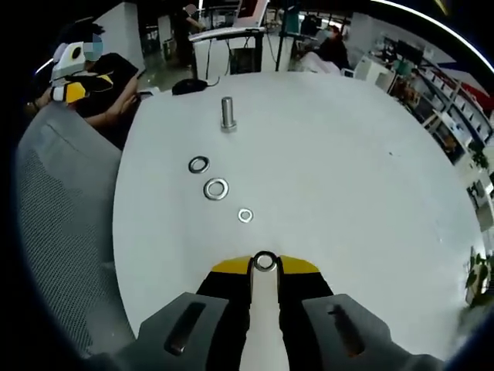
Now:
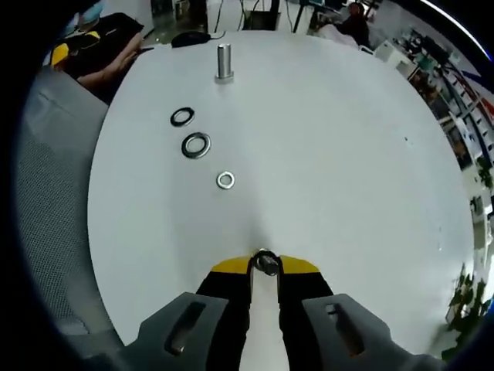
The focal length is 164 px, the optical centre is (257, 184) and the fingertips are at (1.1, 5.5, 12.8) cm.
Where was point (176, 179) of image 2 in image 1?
[202, 218]
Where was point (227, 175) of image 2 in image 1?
[246, 212]
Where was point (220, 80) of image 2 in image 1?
[225, 129]
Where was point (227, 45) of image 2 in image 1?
[229, 99]
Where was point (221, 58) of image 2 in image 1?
[225, 110]
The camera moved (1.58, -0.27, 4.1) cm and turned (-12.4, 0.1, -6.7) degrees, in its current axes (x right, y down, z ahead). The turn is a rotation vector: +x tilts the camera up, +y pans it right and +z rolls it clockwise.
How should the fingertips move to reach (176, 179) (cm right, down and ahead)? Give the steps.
Match in image 1: (202, 218)
Lens distortion: too large to triangulate
Estimated depth ≈ 16.6 cm
Right of the camera ≈ -9.0 cm
Down from the camera ≈ -0.6 cm
From the fingertips = (right, down, depth) - fingertips = (-9.0, -0.6, 16.6) - (1.1, 5.5, 12.8) = (-10.1, -6.1, 3.8) cm
Would the fingertips close on that exact spot? no
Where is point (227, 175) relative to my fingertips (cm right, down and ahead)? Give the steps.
Match in image 1: (246, 212)
Lens distortion: small
With the camera's turn undone = (246, 212) rotated by (12.4, -0.1, 6.7) degrees = (245, 175)
Shift in x = 245 - 227 = 18 px
Pixels from centre = 245 - 257 = -12 px
Depth = (focal length × move right - pixels from centre × move ahead) / shift = (164 × 1.58 - (-12) × 4.1) / 18 = (259.12 - (-49.2)) / 18 = 308.32 / 18 = 17.1 cm
Right of the camera = (x - centre x) × depth / focal length = (227 - 257) × 17.1 / 164 = -3.1 cm
Down from the camera = (y - centre y) × depth / focal length = (175 - 184) × 17.1 / 164 = -0.9 cm
From the fingertips = (right, down, depth) - fingertips = (-3.1, -0.9, 17.1) - (1.1, 5.5, 12.8) = (-4.2, -6.4, 4.3) cm
Would the fingertips close on that exact spot? no
